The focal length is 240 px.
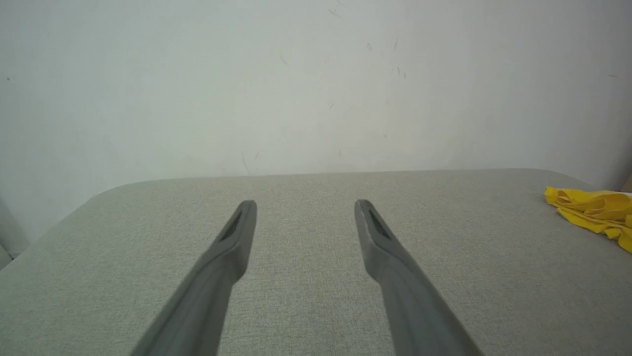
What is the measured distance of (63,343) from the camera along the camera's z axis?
0.20 m

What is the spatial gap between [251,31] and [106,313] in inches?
21.08

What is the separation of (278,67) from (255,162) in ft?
0.82

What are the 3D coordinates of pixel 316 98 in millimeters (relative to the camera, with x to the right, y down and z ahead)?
(6, -179, 597)

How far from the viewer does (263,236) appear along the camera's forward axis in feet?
1.02

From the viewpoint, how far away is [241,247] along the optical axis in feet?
0.26

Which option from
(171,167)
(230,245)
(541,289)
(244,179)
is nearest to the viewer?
(230,245)

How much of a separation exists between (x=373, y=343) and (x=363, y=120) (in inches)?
20.35

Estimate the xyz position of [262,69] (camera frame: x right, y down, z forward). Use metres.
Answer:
(-0.119, -0.233, 0.559)

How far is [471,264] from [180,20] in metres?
0.67

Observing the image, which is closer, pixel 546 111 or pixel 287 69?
pixel 287 69

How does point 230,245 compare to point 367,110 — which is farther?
point 367,110

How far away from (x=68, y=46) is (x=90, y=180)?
0.34 m

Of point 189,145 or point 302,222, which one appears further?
point 189,145

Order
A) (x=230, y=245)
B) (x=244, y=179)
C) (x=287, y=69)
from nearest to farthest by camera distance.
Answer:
(x=230, y=245)
(x=244, y=179)
(x=287, y=69)

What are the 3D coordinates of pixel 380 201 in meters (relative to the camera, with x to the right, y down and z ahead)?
(0.102, 0.047, 0.376)

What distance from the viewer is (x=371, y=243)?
7.8cm

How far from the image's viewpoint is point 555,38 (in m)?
0.58

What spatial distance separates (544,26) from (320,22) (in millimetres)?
554

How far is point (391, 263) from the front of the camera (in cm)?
7.0

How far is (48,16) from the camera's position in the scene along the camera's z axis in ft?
1.54

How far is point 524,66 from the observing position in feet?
1.98

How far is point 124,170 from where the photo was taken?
0.64 metres
